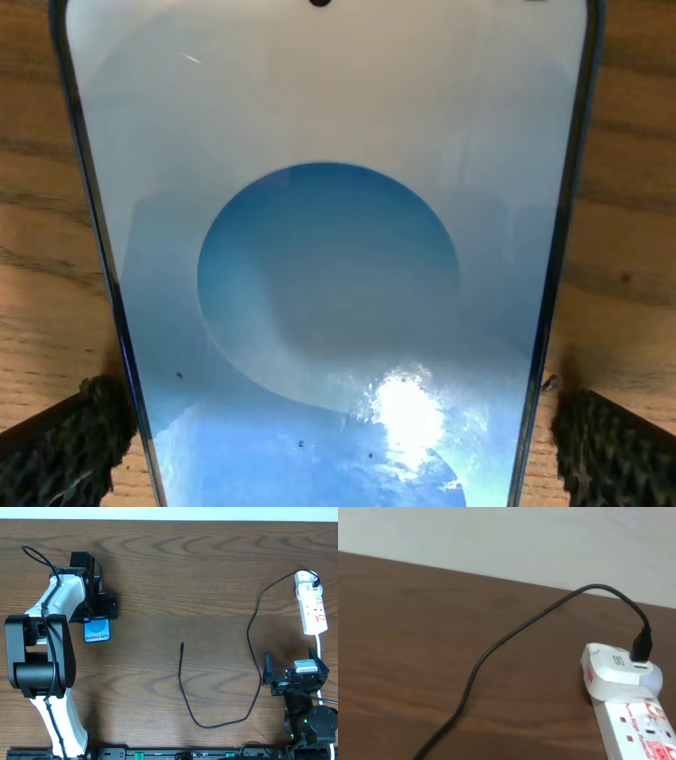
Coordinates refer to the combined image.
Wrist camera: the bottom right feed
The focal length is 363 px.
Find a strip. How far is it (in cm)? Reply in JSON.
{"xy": [644, 758], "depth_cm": 29.0}
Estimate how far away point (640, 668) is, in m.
0.34
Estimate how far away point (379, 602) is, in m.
0.48
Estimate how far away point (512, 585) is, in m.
0.60
